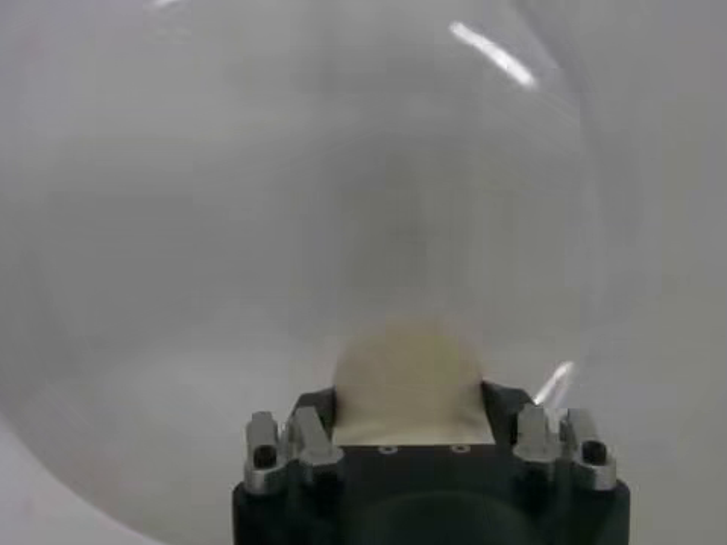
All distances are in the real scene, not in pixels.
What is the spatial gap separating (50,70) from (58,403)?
0.149 m

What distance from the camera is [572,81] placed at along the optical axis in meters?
0.295

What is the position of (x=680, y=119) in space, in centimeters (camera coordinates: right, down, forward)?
(20.4, -9.8, 31.0)

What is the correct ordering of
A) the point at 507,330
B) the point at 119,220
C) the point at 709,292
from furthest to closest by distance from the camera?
the point at 709,292 > the point at 507,330 > the point at 119,220

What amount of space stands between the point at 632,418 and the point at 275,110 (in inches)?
11.19

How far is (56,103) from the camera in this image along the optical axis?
0.228 metres

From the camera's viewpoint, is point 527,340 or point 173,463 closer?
point 173,463

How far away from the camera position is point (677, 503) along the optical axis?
0.320 metres

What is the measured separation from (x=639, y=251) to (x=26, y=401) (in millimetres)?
344

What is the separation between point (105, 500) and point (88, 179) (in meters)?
0.153

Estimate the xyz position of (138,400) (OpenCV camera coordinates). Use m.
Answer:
(-0.109, 0.062, 0.247)

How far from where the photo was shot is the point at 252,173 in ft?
0.840

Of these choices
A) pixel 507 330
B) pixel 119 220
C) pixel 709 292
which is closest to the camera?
pixel 119 220

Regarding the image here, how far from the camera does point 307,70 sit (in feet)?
0.845

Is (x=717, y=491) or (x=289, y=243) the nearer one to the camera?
(x=289, y=243)

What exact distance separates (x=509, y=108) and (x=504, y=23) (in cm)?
4.3

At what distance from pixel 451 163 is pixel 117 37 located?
0.563ft

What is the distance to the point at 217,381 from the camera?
25.5 cm

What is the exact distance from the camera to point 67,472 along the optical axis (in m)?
0.239

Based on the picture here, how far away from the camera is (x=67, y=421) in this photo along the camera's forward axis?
0.238 meters

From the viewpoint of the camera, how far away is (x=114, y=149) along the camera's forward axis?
23.9cm

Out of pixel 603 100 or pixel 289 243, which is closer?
pixel 289 243

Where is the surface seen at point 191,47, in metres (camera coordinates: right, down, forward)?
(-0.082, -0.107, 0.244)
